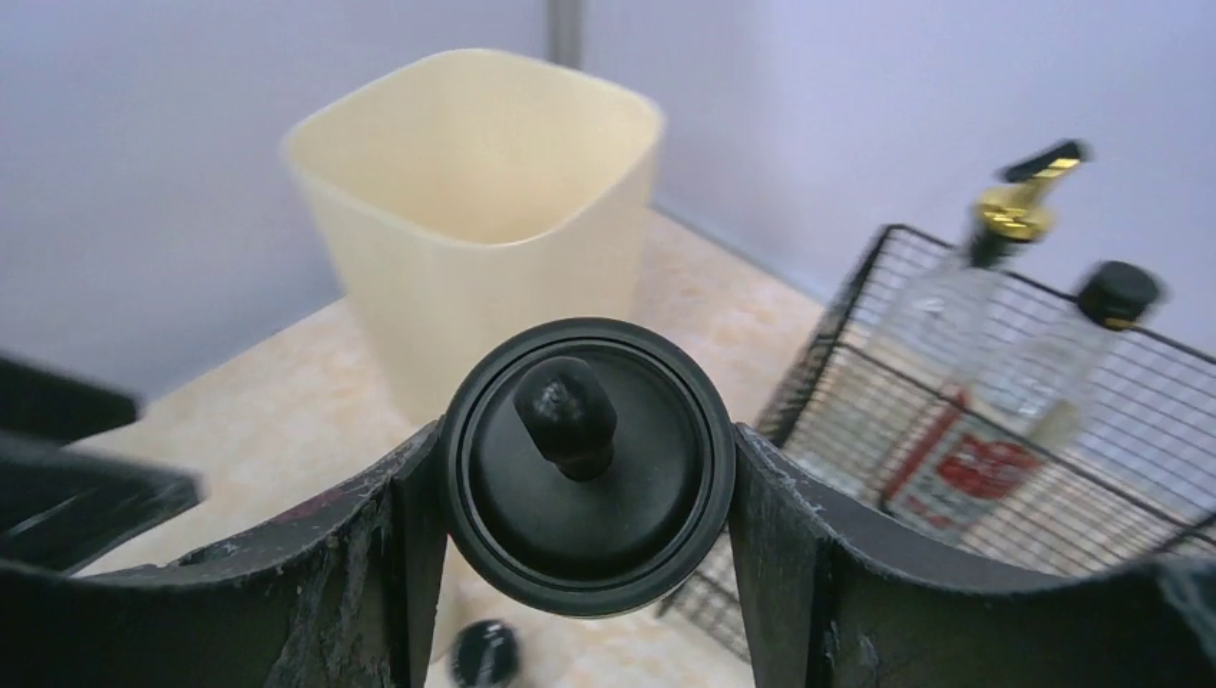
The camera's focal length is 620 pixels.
Is a leftward move in the image the correct choice for getting from the black cap at (1120, 290) to the black knobbed lid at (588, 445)?
[1] yes
[2] no
[1]
If the photo were a map with north at the top, would the black cap at (1120, 290) be north of the black knobbed lid?
[1] no
[2] yes
[2]
Shifting my gaze from the black cap at (1120, 290) to the black knobbed lid in this shot, do my eyes move right or left?
[1] left
[2] right
[1]
